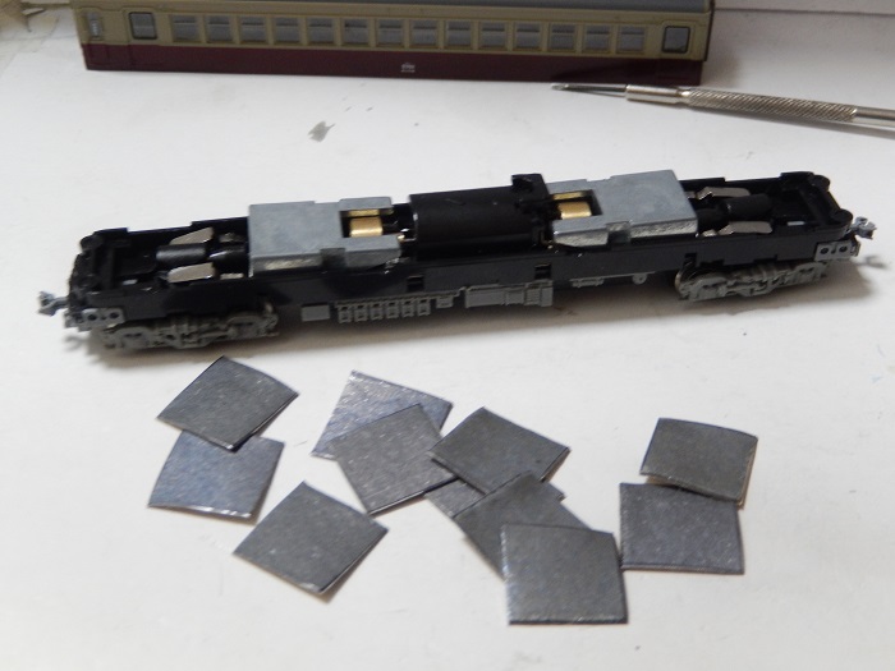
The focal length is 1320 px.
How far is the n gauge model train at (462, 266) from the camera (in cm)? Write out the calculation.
Edge pixels: (51, 302), (874, 224)
True span ≈ 12.9 cm
Span in the image = √((874 - 51)² + (302 - 224)²) = 827 px
Depth = focal length × true span / span in the image = 1320 × 12.9 / 827 = 20.6 cm
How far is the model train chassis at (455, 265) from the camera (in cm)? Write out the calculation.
Edge pixels: (41, 301), (873, 223)
True span ≈ 13.1 cm
Span in the image = √((873 - 41)² + (301 - 223)²) = 836 px
Depth = focal length × true span / span in the image = 1320 × 13.1 / 836 = 20.7 cm
